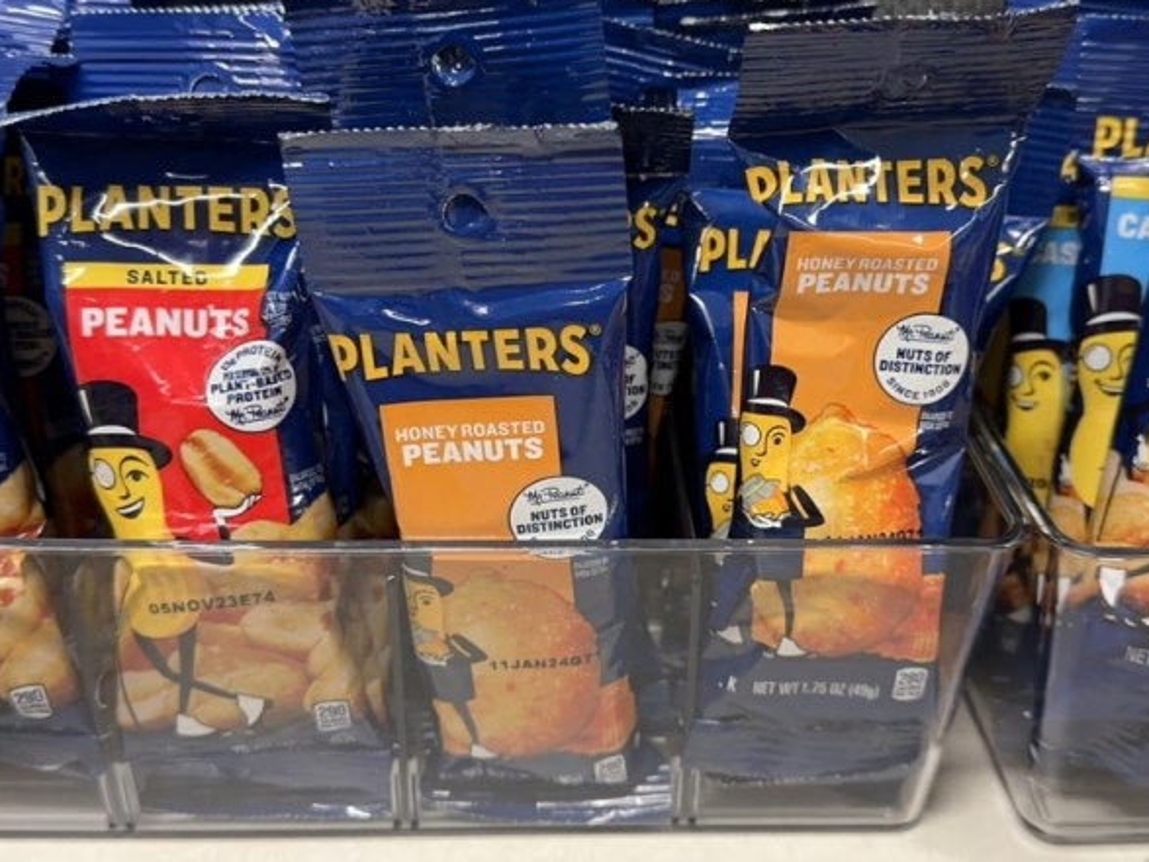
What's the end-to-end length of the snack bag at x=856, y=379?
~162 mm.

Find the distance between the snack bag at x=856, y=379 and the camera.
~354 mm.

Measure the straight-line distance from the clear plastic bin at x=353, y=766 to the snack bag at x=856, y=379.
~140 mm.

